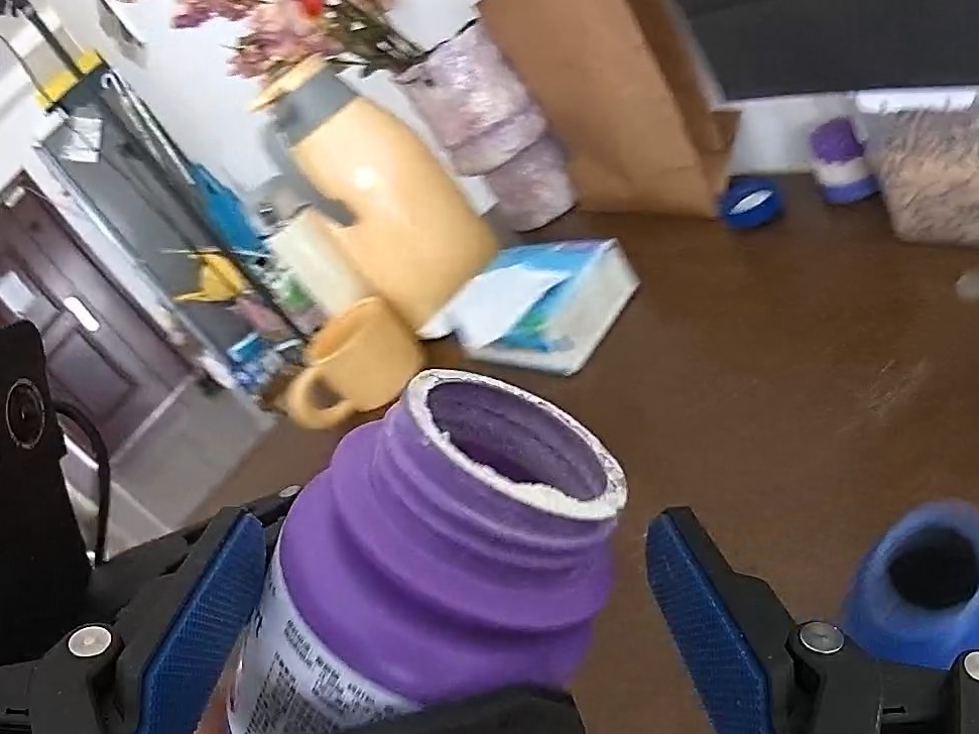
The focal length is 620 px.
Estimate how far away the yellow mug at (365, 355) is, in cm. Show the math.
Actual size ~ 14.7 cm
Endpoints: (298, 423), (402, 319)
Size in the image = sqrt((402 - 298)**2 + (423 - 319)**2) = 147 px
Distance from the camera = focal length * actual size / size in the image = 620 * 14.7 / 147 = 62.0 cm
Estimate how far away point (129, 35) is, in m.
1.69
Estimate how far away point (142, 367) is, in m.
3.89
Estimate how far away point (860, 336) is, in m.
0.32
